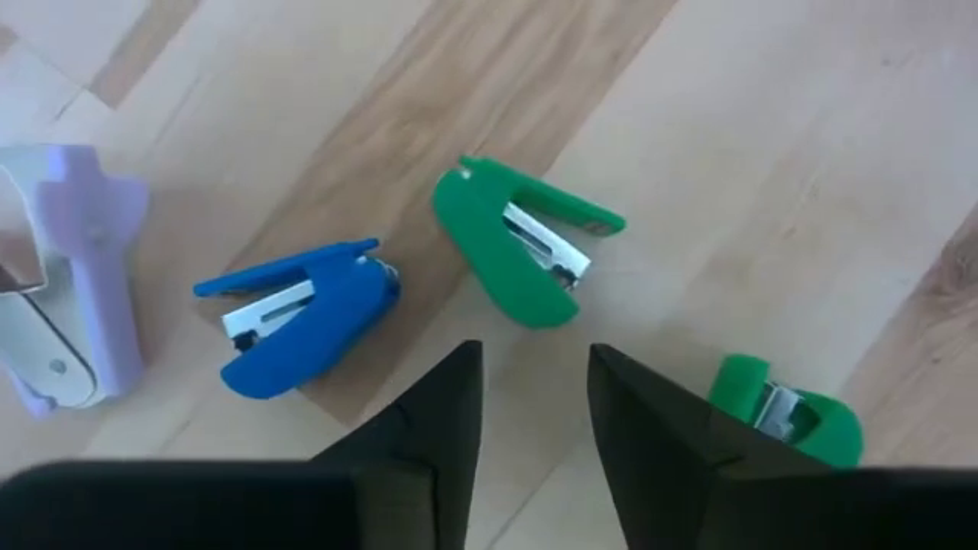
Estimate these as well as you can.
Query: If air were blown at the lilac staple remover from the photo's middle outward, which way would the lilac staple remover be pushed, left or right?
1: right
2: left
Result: 2
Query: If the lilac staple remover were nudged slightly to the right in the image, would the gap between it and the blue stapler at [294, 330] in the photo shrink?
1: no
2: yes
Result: 2
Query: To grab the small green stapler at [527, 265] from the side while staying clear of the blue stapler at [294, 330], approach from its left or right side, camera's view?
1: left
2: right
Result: 2
